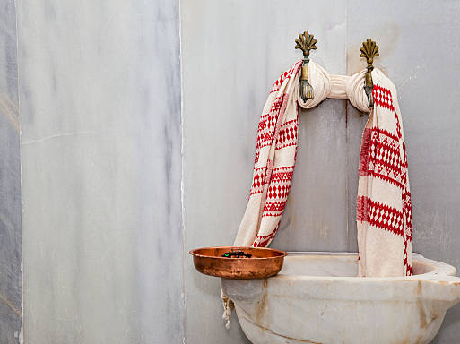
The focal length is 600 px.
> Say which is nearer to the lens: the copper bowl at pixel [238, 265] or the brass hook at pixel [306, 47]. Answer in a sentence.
When the copper bowl at pixel [238, 265] and the brass hook at pixel [306, 47] are compared by distance to the camera, the closer is the copper bowl.
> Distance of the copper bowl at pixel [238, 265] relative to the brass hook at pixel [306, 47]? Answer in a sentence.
The distance from the brass hook at pixel [306, 47] to the copper bowl at pixel [238, 265] is 0.59m.
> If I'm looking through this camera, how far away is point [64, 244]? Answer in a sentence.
The estimated depth of point [64, 244] from the camera is 1.59m.
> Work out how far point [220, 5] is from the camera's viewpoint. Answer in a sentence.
By my estimate, point [220, 5] is 1.55m from the camera.
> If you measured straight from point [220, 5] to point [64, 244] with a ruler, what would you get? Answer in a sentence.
Point [220, 5] and point [64, 244] sit about 0.75m from each other.
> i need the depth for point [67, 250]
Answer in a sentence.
Point [67, 250] has a depth from the camera of 1.59m.
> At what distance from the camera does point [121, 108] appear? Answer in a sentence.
Looking through the camera, point [121, 108] is about 1.58m away.
